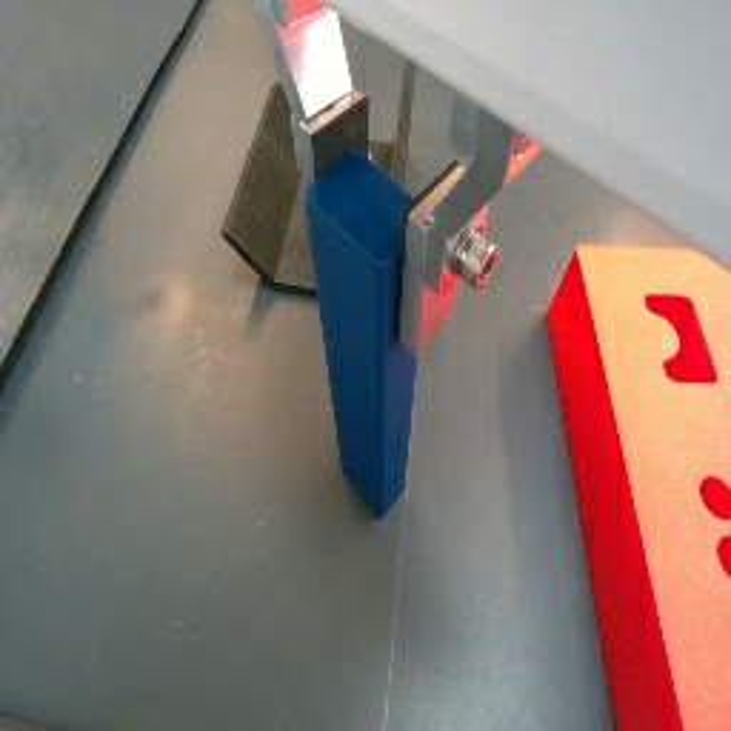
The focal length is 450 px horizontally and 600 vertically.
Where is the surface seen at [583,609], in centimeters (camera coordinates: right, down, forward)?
(11.5, 9.3, 22.3)

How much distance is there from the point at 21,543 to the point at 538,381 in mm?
301

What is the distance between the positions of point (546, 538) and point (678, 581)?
0.210 feet

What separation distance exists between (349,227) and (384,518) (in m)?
0.147

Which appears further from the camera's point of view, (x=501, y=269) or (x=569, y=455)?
(x=501, y=269)

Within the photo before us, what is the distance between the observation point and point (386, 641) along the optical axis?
0.218 metres

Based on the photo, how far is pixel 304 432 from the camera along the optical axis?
0.262 meters

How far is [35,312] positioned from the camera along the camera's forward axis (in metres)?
0.294

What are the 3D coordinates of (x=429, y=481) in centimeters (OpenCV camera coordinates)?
(4.1, 4.9, 25.0)

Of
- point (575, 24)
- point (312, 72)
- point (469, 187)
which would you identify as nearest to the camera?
point (575, 24)

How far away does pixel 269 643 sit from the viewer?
0.217 metres

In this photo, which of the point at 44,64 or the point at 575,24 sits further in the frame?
the point at 44,64

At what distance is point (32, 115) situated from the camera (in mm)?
306

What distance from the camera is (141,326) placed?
29.1 cm

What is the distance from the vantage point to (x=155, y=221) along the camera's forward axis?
32.9 centimetres

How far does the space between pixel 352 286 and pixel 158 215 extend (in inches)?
9.83

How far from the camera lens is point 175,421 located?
0.866 feet

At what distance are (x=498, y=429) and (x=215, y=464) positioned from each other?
165mm

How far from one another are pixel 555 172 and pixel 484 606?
0.260m

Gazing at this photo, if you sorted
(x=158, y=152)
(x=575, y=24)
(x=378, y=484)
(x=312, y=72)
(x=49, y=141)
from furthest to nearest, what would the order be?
(x=158, y=152) > (x=49, y=141) > (x=378, y=484) > (x=312, y=72) > (x=575, y=24)

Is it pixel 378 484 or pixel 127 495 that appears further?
pixel 127 495

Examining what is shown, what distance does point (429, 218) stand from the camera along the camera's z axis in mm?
115

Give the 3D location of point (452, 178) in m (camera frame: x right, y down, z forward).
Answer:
(0.026, -0.038, 0.120)
